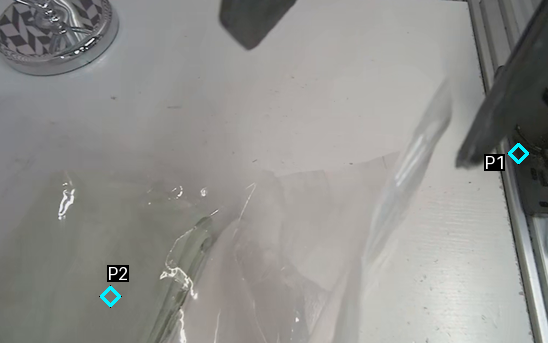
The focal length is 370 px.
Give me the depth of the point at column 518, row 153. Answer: 14.6 inches from the camera.
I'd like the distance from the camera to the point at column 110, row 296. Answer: It's about 13.4 inches away.
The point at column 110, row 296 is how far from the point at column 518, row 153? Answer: Just about 16.6 inches.
